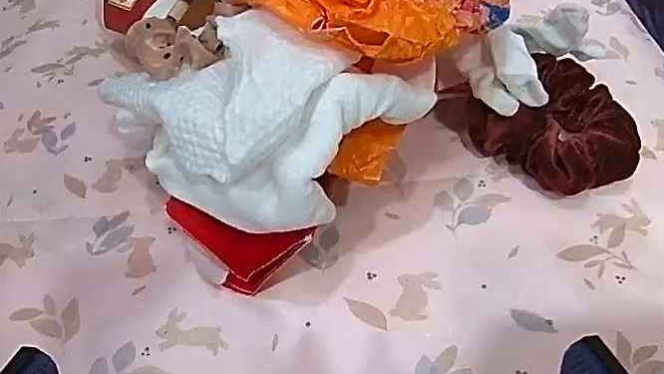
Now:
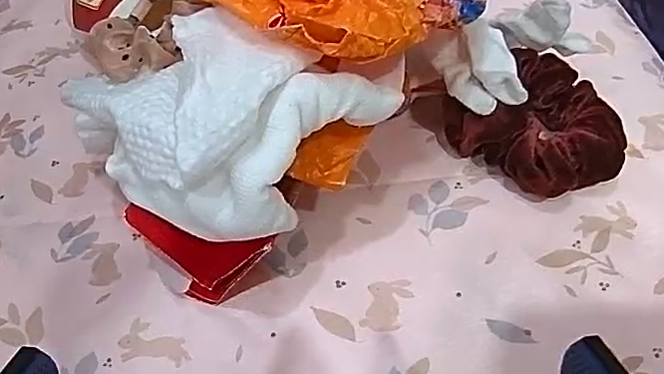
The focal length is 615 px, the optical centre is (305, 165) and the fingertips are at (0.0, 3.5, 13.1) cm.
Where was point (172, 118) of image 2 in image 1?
[219, 114]
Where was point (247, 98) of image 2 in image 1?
[293, 95]
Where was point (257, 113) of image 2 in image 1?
[302, 110]
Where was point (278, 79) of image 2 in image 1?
[322, 78]
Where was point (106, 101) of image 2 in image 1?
[149, 97]
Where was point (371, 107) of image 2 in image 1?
[406, 106]
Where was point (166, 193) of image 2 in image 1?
[209, 187]
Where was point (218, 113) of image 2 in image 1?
[266, 109]
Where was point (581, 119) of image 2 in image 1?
[598, 121]
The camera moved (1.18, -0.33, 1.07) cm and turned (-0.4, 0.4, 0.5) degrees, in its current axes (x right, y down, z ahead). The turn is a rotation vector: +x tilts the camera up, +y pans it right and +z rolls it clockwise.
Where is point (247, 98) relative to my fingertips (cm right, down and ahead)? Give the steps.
In image 1: (293, 95)
Lens distortion: small
Corrected for the turn = (293, 95) rotated by (0.4, -0.4, -0.5) degrees = (288, 91)
Disparity in x = 288 - 247 = 41 px
Pixels from centre = 288 - 305 = -17 px
Depth = (focal length * move right - pixels from centre * move ahead) / disparity = (615 * 1.18 - (-17) * 1.07) / 41 = (725.7 - (-18.19)) / 41 = 743.89 / 41 = 18.1 cm
Right of the camera = (x - centre x) * depth / focal length = (247 - 305) * 18.1 / 615 = -1.7 cm
Down from the camera = (y - centre y) * depth / focal length = (98 - 165) * 18.1 / 615 = -2.0 cm
From the fingertips = (right, down, depth) - fingertips = (-1.7, -2.0, 18.1) - (0.0, 3.5, 13.1) = (-1.7, -5.5, 5.0) cm
Between the fingers? no
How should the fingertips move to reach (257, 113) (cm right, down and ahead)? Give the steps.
In image 1: (302, 110)
Lens distortion: small
Corrected for the turn = (302, 110) rotated by (0.4, -0.4, -0.5) degrees = (297, 106)
Disparity in x = 297 - 257 = 40 px
Pixels from centre = 297 - 305 = -8 px
Depth = (focal length * move right - pixels from centre * move ahead) / disparity = (615 * 1.18 - (-8) * 1.07) / 40 = (725.7 - (-8.56)) / 40 = 734.26 / 40 = 18.4 cm
Right of the camera = (x - centre x) * depth / focal length = (257 - 305) * 18.4 / 615 = -1.4 cm
Down from the camera = (y - centre y) * depth / focal length = (113 - 165) * 18.4 / 615 = -1.6 cm
From the fingertips = (right, down, depth) - fingertips = (-1.4, -1.6, 18.4) - (0.0, 3.5, 13.1) = (-1.4, -5.1, 5.3) cm
Between the fingers? no
